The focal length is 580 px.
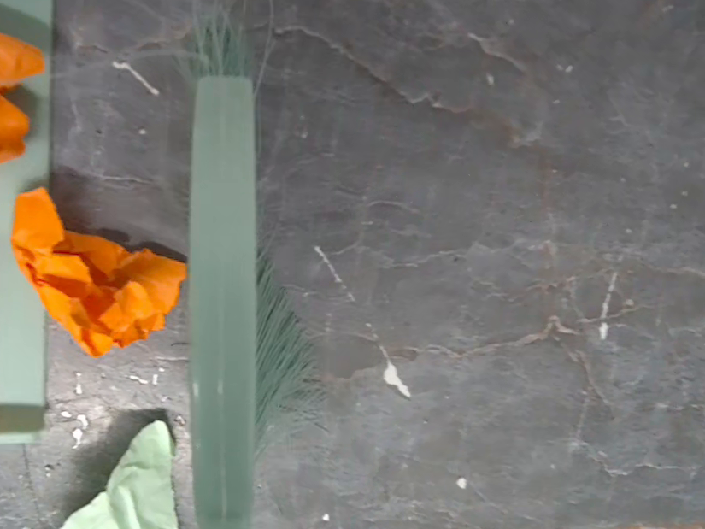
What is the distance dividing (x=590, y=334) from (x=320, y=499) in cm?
12.1

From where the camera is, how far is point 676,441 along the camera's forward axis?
10.82 inches

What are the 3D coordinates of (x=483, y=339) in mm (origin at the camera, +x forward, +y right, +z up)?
(232, 47, -28)

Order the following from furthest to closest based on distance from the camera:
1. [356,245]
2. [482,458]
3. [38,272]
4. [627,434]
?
1. [627,434]
2. [482,458]
3. [356,245]
4. [38,272]

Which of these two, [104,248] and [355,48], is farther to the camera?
[355,48]

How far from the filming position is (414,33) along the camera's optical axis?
199 mm

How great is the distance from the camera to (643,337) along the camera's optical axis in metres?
0.26

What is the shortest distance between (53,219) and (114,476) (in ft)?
0.30

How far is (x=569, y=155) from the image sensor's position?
228 millimetres

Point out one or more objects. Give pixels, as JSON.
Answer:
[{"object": "brush", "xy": [221, 223]}]

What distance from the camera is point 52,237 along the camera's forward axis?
161mm

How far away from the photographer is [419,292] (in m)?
0.22

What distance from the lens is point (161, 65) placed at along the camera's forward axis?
0.17 m

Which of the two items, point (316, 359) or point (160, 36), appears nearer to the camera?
point (160, 36)

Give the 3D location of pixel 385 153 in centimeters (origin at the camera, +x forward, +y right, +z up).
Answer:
(20.4, 0.9, 3.4)

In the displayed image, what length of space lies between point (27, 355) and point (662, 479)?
0.27 meters

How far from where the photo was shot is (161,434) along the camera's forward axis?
193 mm

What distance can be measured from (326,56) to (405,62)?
0.03 metres
